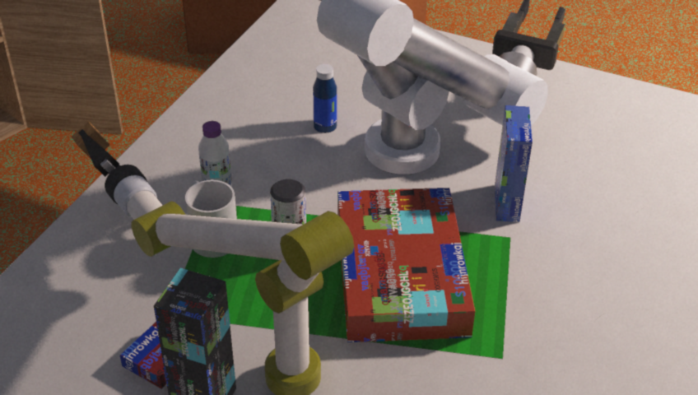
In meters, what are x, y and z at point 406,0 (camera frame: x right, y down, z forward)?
(0.156, -0.537, 2.833)

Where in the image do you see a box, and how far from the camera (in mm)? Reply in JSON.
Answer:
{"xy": [513, 163], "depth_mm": 1629}

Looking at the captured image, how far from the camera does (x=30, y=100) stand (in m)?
2.826

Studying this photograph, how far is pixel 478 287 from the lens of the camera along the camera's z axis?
1597mm

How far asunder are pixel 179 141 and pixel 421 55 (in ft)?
1.631

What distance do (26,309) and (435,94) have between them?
0.733 metres

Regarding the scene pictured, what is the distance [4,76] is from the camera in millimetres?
2806

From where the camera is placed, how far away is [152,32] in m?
3.264

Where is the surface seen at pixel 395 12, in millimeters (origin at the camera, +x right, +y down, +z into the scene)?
(69, -273, 1538)

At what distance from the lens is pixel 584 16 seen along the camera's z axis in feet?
11.017

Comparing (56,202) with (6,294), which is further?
(56,202)

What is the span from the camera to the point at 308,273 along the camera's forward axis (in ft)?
3.953

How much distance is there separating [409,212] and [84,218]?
0.535 meters

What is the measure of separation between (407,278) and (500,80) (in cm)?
41.0

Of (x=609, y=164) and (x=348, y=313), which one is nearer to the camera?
(x=348, y=313)

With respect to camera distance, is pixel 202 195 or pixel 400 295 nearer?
pixel 400 295

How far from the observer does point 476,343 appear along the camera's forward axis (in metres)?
1.512

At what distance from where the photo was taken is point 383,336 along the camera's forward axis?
1507 millimetres
